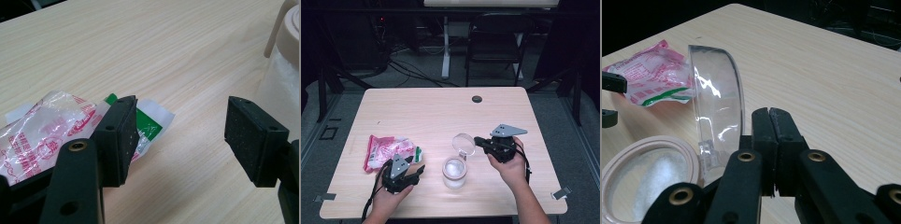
what is distance of the bag at (50, 130) to the camera
(Unit: mm) Just the number. 167
How far does the camera sit from the spot at pixel (253, 121)? (Unit: mm) Just the number. 78
Can you tell how far the spot at pixel (131, 65) is from the camera? (Unit: mm) Just the number. 268
which one is more distant the spot at pixel (275, 19) or the spot at pixel (156, 131) spot at pixel (275, 19)
Work out how far the spot at pixel (278, 213) is from the camera's viewpoint. (Unit: mm) Just the number. 136
Relative to the camera, is the spot at pixel (187, 38) nearer than the spot at pixel (294, 52)? (Y/N) N
In three-dimensional space, how far apart are the bag at (50, 130) and the spot at pixel (275, 19)? (Unit: mm) Just the number. 340
